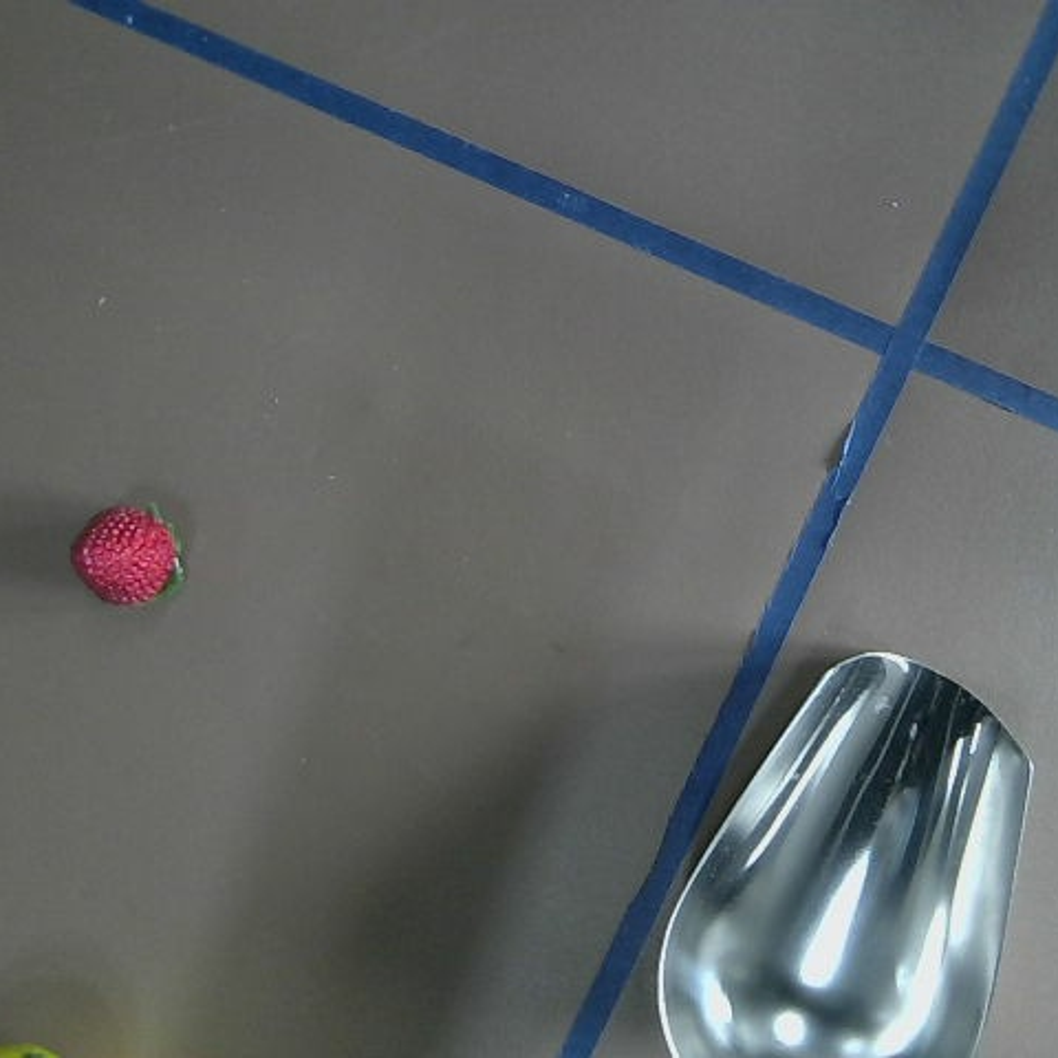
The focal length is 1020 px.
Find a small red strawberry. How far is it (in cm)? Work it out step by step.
Pixel: (124, 552)
Edges: (101, 511), (153, 599)
Size in the image = √((153 - 101)² + (599 - 511)²) = 102 px
Physical size ≈ 3.2 cm
Distance = focal length · physical size / size in the image = 1020 · 3.2 / 102 = 32.0 cm
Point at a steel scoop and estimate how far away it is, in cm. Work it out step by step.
Pixel: (836, 931)
Edges: (712, 843), (1007, 894)
Size in the image = √((1007 - 712)² + (894 - 843)²) = 299 px
Physical size ≈ 9.4 cm
Distance = focal length · physical size / size in the image = 1020 · 9.4 / 299 = 32.1 cm
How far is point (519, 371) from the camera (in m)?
0.341
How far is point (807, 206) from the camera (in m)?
0.333
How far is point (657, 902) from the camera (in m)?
0.340
